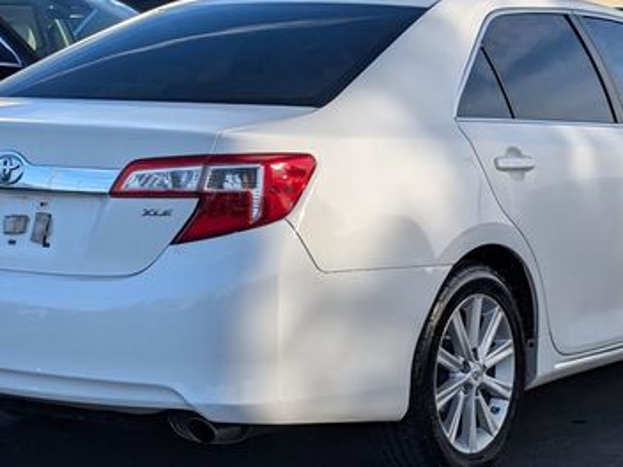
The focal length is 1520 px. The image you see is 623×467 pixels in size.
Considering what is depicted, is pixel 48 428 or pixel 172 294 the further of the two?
pixel 48 428

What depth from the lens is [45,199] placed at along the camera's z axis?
4.41 metres

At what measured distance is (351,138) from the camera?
4.49m

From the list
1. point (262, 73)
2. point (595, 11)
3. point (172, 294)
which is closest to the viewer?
point (172, 294)

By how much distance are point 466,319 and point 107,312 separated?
127cm

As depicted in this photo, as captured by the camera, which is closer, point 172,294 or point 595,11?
point 172,294

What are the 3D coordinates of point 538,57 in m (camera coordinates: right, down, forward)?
(0.83, -0.64, 5.58)

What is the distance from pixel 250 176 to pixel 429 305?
782mm

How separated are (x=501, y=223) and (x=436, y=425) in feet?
2.34

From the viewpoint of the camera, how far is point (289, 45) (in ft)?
16.9

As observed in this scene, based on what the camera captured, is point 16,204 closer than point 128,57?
Yes

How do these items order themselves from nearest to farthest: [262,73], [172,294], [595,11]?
1. [172,294]
2. [262,73]
3. [595,11]

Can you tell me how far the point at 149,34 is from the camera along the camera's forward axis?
5.51m

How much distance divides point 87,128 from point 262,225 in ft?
2.01

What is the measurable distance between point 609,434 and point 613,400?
54 centimetres

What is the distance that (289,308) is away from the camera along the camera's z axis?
424 centimetres

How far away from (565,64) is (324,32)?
104 centimetres

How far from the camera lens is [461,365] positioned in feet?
16.1

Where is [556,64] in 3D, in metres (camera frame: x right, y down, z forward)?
(0.91, -0.63, 5.66)

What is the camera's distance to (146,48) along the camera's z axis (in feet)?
17.5

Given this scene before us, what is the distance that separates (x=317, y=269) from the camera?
4.29 metres

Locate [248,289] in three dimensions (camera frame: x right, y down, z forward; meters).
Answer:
(-0.17, 0.15, 4.18)

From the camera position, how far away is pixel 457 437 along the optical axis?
16.1ft
